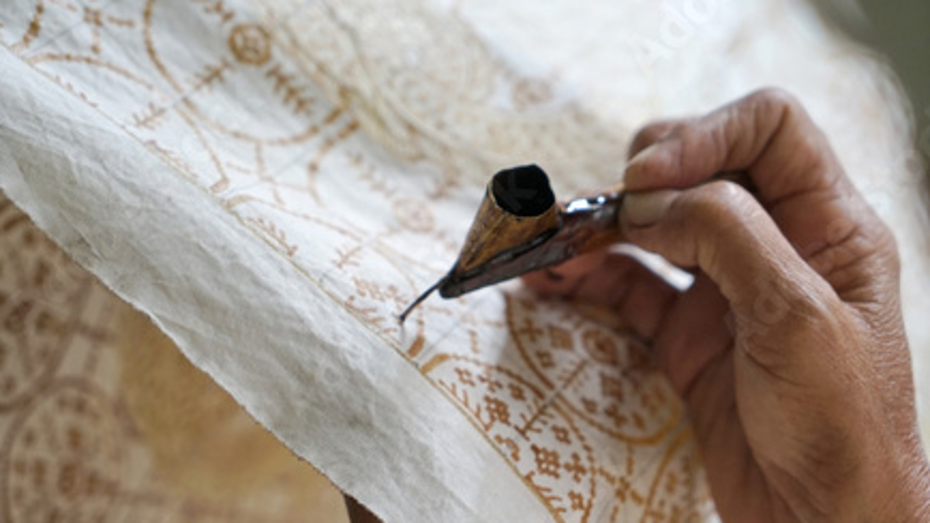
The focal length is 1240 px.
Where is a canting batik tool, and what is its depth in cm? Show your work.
Pixel: (526, 232)
Endpoints: (401, 314), (620, 189)
Apparent size = √((620 − 401)² + (314 − 189)²) = 252 px
Real size ≈ 6.2 cm
Depth = focal length × real size / apparent size = 1240 × 6.2 / 252 = 30.5 cm
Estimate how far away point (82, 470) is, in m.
0.382
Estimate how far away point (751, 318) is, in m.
0.319
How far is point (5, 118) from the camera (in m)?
0.291
